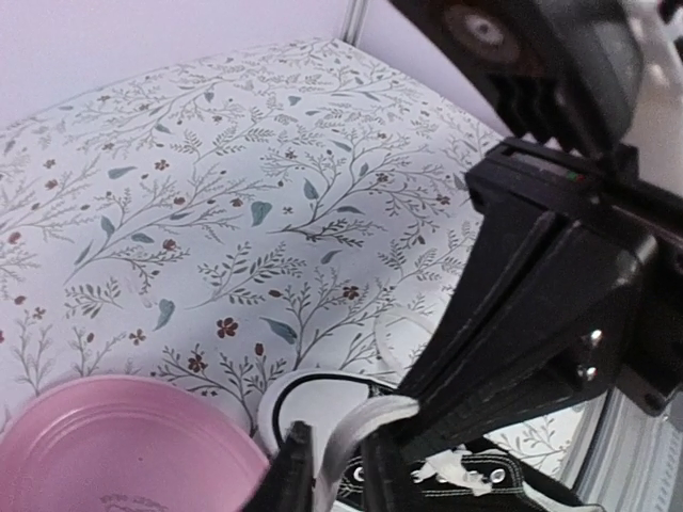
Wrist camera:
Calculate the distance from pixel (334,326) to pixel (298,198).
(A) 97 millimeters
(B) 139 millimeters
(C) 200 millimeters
(B) 139 millimeters
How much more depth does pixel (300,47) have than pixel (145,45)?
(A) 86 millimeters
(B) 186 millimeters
(B) 186 millimeters
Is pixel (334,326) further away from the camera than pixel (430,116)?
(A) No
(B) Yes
(A) No
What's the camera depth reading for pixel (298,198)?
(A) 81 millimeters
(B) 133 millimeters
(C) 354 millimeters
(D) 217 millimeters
(C) 354 millimeters
